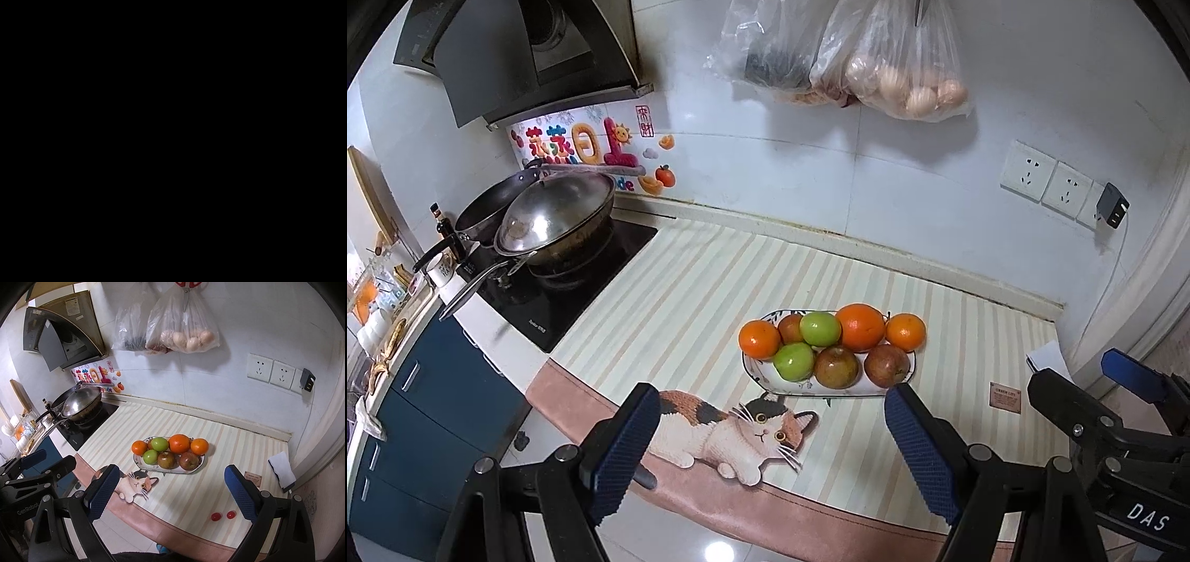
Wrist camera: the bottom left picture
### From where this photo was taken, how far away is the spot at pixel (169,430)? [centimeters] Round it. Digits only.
62

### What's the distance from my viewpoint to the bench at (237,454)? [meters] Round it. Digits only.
0.48

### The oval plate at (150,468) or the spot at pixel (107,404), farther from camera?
spot at pixel (107,404)

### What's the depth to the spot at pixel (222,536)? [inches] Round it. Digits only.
11

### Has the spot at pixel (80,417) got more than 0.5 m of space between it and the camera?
yep

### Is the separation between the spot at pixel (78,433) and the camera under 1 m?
yep

